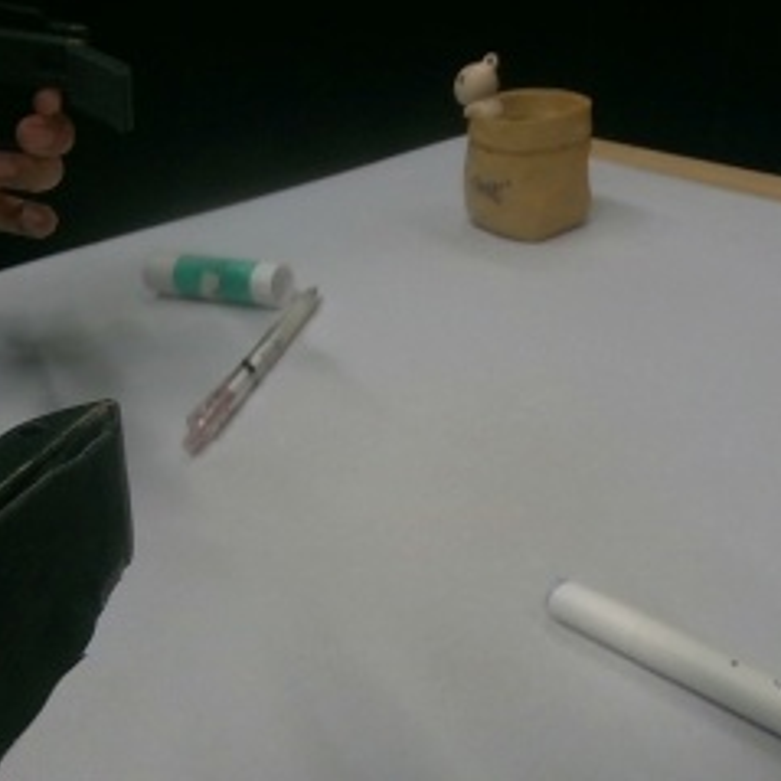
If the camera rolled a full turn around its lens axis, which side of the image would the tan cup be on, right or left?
right
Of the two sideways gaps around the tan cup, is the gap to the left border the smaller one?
no
